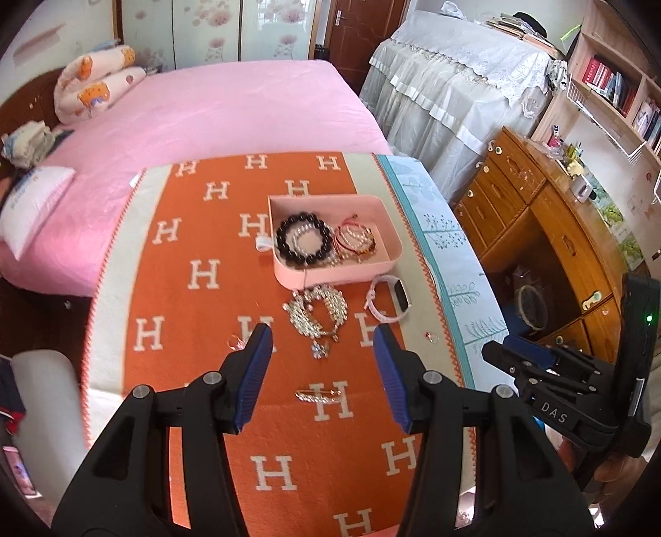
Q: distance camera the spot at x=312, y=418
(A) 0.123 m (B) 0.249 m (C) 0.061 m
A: B
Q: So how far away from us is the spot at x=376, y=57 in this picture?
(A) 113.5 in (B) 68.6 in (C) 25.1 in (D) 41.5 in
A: B
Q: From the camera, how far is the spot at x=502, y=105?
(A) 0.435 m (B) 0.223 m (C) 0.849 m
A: C
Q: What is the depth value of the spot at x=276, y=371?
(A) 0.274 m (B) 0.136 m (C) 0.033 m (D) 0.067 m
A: A
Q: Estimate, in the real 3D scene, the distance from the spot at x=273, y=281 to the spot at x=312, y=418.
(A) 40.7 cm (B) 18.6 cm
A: B
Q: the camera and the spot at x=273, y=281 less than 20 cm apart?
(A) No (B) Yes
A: A
